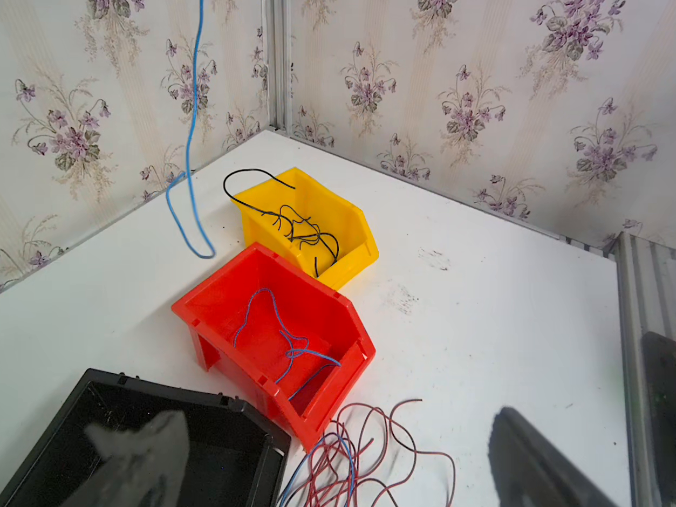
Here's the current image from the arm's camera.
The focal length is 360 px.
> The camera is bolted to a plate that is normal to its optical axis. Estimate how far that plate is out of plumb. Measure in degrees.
Approx. 45 degrees.
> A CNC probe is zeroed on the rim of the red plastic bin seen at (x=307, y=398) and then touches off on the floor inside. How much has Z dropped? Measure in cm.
Approx. 7.5 cm.
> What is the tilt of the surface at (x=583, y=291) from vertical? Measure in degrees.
Approx. 90 degrees.
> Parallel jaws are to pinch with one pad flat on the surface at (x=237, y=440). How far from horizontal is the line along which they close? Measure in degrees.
Approx. 3 degrees.
